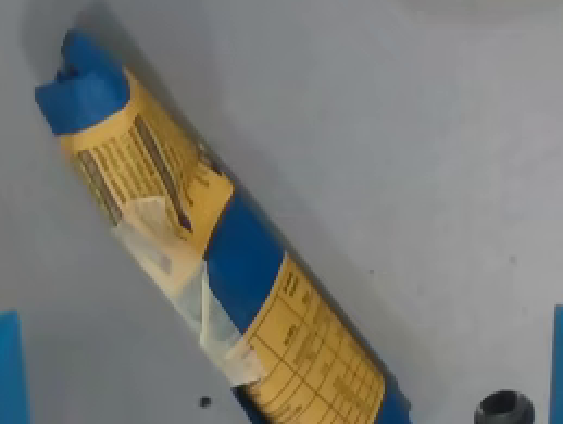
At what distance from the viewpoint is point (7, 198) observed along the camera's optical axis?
0.361 meters

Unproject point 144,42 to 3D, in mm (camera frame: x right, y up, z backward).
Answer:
(-35, 44, -347)

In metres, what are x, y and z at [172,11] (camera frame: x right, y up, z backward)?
(-0.028, 0.051, -0.344)

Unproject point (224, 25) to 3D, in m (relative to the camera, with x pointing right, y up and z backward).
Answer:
(-0.015, 0.048, -0.346)

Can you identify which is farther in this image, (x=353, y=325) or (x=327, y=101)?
(x=353, y=325)

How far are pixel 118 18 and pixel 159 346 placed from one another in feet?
0.311

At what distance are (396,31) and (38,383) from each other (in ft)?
0.473

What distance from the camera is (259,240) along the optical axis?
351 mm

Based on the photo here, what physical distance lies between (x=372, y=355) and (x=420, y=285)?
0.084 feet

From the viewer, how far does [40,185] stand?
0.360 m

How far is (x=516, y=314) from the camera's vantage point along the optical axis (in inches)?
14.87

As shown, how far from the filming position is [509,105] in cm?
35.5

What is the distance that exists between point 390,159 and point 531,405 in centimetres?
9.0

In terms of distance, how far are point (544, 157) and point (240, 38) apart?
89mm

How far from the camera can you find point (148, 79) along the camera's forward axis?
350 millimetres

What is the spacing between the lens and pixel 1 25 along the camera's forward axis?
34.4cm

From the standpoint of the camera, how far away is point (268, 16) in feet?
1.132

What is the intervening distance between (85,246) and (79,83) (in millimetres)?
65

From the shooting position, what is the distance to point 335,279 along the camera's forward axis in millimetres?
372

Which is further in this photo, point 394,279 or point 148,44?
point 394,279
